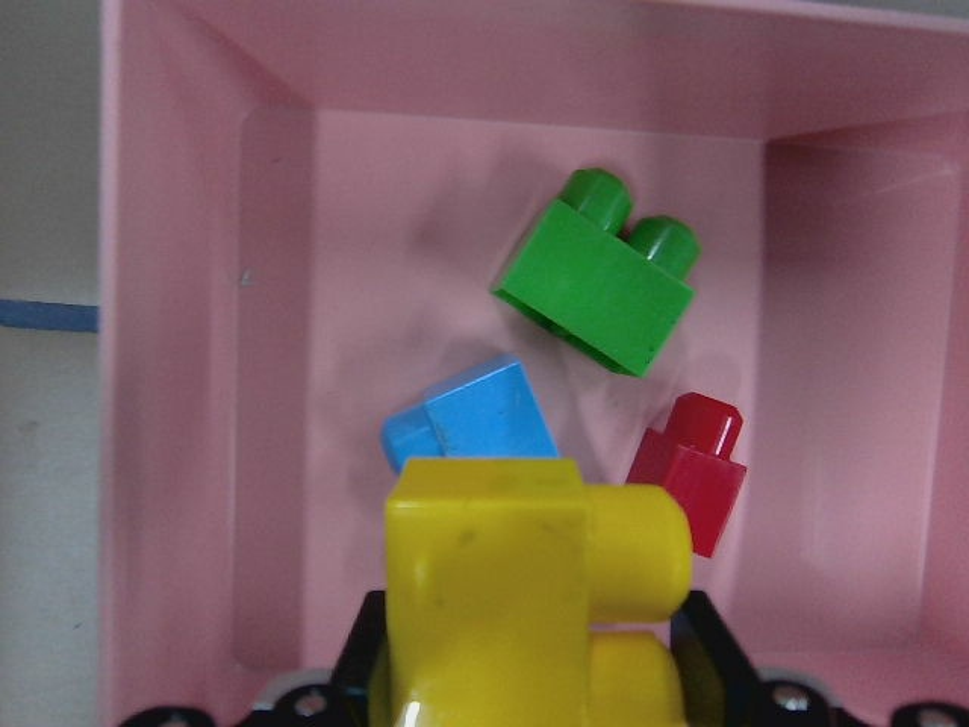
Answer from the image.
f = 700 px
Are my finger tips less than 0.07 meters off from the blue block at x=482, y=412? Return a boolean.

False

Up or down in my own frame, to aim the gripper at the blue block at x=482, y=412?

Up

